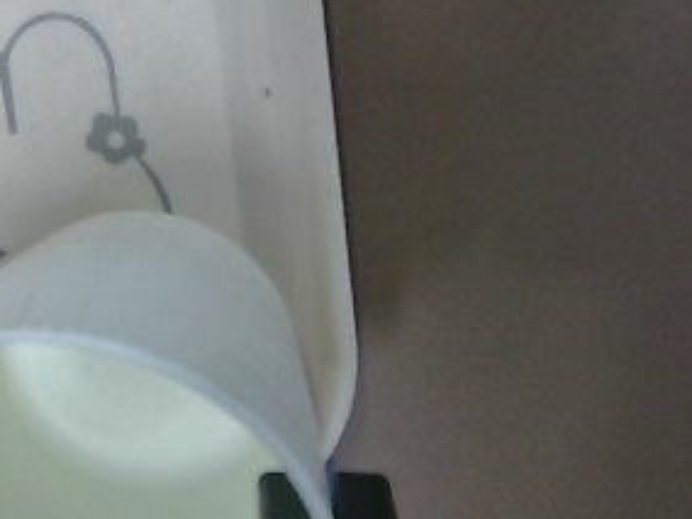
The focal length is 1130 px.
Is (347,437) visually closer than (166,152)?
No

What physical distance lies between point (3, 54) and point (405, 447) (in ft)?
0.36

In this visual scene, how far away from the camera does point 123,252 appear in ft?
0.60

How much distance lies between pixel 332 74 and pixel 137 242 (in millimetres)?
49

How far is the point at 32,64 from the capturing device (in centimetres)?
20.2

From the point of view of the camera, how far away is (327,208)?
0.21 m

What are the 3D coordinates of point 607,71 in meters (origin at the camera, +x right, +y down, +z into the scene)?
(0.049, -0.035, 0.213)

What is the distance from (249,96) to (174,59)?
15 mm

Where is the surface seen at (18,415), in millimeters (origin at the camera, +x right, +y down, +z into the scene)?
(-61, 29, 209)

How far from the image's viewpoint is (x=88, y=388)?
0.702ft

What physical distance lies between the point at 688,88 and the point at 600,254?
35 millimetres

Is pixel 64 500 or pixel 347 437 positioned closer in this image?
pixel 64 500

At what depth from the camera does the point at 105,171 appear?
209 mm

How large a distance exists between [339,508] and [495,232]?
0.08 meters

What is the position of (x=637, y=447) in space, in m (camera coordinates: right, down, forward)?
(0.057, 0.037, 0.235)

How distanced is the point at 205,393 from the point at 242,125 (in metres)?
0.08

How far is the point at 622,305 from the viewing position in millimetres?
226

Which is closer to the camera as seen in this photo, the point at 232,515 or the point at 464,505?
the point at 232,515

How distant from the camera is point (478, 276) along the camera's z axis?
222mm

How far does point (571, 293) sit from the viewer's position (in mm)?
225

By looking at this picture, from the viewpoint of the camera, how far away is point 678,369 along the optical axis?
231mm
